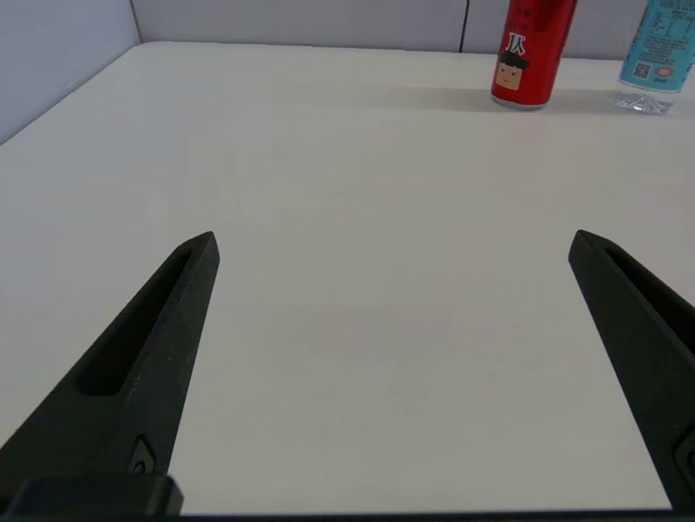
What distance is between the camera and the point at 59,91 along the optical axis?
453 millimetres

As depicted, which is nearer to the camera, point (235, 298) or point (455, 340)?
point (455, 340)

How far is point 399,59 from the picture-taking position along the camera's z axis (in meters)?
0.562

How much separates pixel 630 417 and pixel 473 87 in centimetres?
39.0

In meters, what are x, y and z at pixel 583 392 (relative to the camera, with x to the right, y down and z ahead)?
(0.108, 0.060, 0.207)

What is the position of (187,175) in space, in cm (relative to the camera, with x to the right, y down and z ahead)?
(-11.8, -6.3, 35.1)

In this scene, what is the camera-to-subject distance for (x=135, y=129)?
41.0cm

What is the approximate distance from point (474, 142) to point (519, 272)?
0.167 meters

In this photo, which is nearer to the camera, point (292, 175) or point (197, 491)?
point (197, 491)

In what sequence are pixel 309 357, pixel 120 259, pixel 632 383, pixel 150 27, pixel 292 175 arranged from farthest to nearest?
pixel 150 27
pixel 292 175
pixel 120 259
pixel 309 357
pixel 632 383

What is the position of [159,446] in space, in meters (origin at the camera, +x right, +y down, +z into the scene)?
(-0.032, 0.032, 0.081)

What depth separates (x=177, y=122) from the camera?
422mm

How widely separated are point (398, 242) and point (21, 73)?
0.359 meters

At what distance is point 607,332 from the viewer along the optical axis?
0.334 feet

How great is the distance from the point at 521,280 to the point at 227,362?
0.545 ft

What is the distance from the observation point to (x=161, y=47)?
58.8 cm

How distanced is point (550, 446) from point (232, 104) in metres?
0.401

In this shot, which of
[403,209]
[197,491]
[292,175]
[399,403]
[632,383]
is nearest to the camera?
[632,383]

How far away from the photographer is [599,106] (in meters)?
0.460

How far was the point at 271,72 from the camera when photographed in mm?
520

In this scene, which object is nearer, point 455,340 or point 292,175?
point 455,340

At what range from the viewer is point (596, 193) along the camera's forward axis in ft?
1.099

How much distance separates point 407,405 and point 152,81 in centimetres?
44.9
